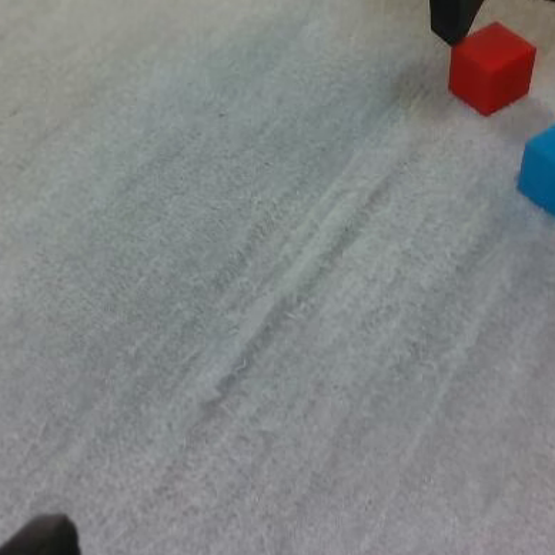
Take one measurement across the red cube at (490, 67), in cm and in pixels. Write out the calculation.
Actual size ≈ 5.4 cm
Endpoints: (466, 103), (515, 33)
Size in the image = √((515 − 466)² + (103 − 33)²) = 85 px
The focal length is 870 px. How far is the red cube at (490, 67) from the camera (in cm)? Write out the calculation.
Distance = focal length × actual size ÷ size in the image = 870 × 5.4 ÷ 85 = 55.3 cm
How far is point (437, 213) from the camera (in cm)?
52.7
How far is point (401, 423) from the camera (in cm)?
43.7
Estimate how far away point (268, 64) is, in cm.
63.0
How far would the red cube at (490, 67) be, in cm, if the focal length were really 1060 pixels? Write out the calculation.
Distance = focal length × actual size ÷ size in the image = 1060 × 5.4 ÷ 85 = 67.3 cm
